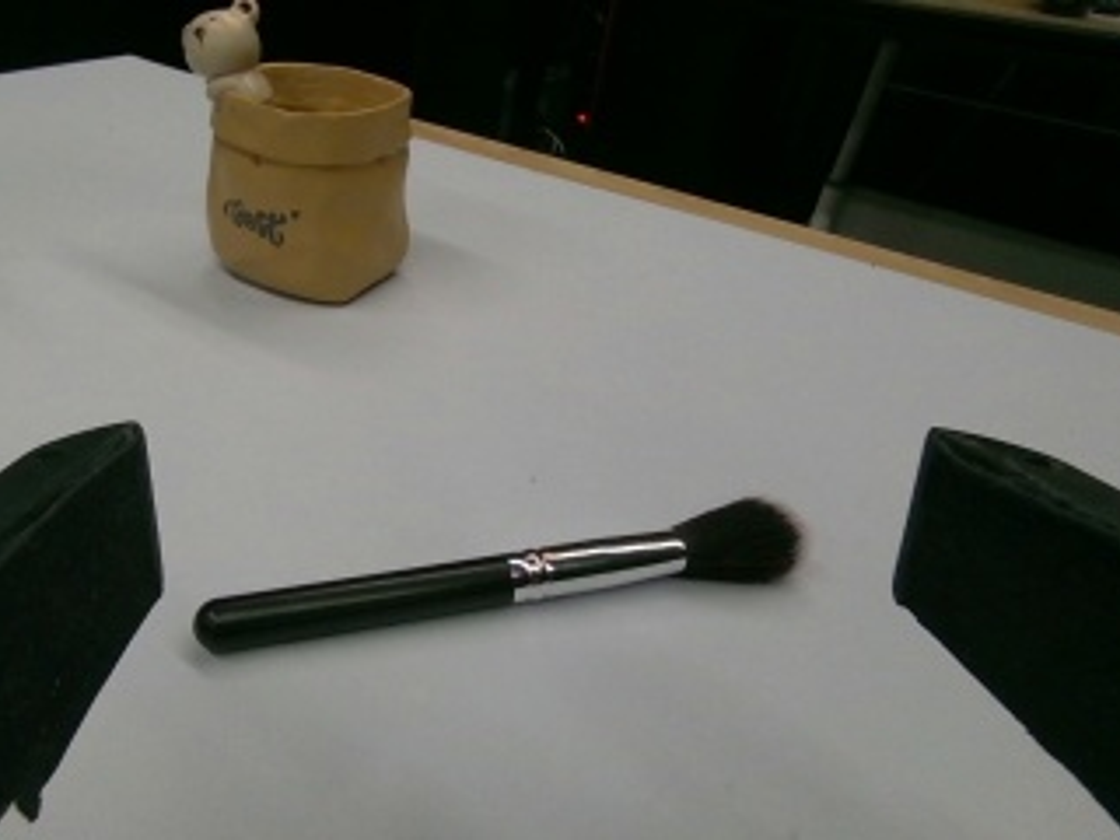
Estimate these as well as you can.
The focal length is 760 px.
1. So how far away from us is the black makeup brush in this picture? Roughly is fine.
It's 18 cm away.
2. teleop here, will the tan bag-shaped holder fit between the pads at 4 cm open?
no
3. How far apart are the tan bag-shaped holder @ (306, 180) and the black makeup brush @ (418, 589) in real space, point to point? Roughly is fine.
Estimated: 17 cm.
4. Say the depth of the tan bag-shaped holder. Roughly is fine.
Close to 28 cm.
